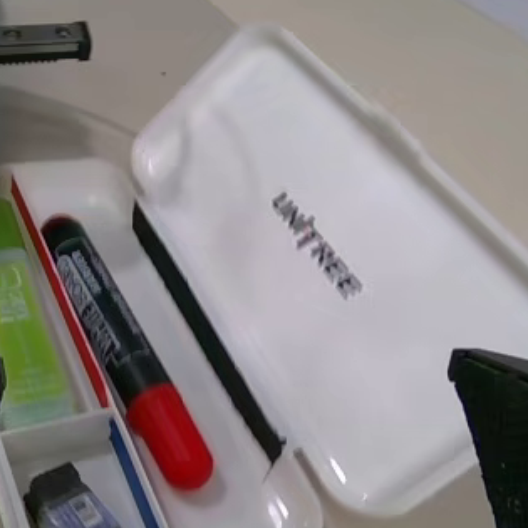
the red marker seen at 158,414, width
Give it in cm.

Approximately 1.7 cm

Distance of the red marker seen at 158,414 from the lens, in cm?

Approximately 20.4 cm

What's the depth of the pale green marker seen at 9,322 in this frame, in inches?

Approximately 9.2 in

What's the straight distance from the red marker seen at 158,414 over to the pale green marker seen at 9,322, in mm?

Approximately 67 mm

